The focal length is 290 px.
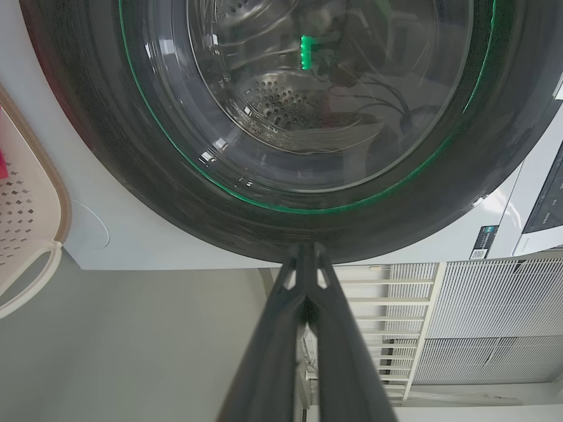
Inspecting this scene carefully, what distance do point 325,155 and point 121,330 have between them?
61.6 centimetres

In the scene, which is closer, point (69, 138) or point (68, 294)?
point (69, 138)

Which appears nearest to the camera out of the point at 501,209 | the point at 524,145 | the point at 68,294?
the point at 524,145

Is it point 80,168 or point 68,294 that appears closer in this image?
point 80,168

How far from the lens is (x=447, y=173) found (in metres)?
0.29

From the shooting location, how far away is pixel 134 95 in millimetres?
292

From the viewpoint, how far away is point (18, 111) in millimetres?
336

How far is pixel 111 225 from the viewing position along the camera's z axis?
0.45m

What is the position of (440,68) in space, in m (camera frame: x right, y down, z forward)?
(0.157, -0.141, 0.263)

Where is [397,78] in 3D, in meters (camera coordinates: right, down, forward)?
(0.122, -0.140, 0.286)

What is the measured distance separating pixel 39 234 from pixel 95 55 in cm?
23.9

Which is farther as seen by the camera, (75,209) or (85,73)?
(75,209)

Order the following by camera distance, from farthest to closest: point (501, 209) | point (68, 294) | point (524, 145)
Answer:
1. point (68, 294)
2. point (501, 209)
3. point (524, 145)

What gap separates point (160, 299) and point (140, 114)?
0.64 metres

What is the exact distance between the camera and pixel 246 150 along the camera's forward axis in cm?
36.1

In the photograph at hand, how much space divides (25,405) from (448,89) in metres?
0.73

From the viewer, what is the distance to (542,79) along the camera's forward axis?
216 millimetres

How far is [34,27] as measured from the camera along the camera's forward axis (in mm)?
258

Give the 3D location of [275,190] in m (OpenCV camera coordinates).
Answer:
(-0.006, -0.026, 0.355)

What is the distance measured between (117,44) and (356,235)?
31.8 centimetres

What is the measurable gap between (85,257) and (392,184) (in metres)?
0.51

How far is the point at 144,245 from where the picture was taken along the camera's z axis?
0.47 m

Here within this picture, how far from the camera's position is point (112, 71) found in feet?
0.91
